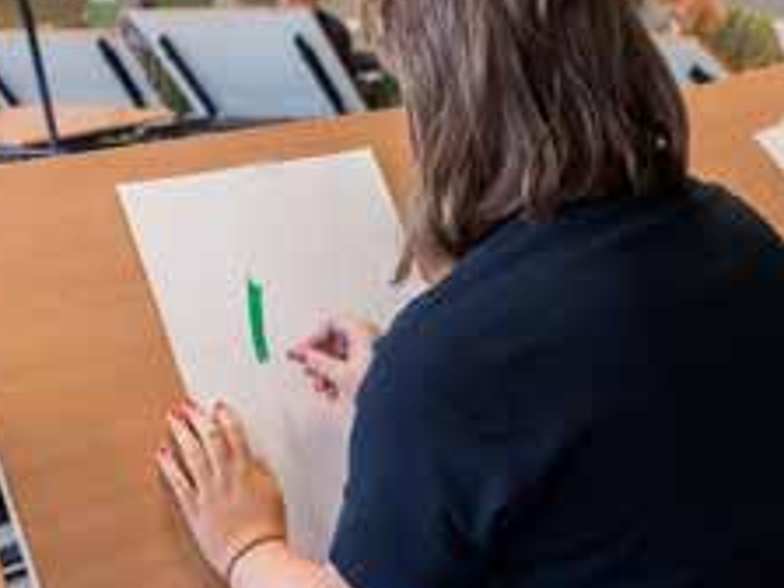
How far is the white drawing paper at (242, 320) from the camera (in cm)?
120.6
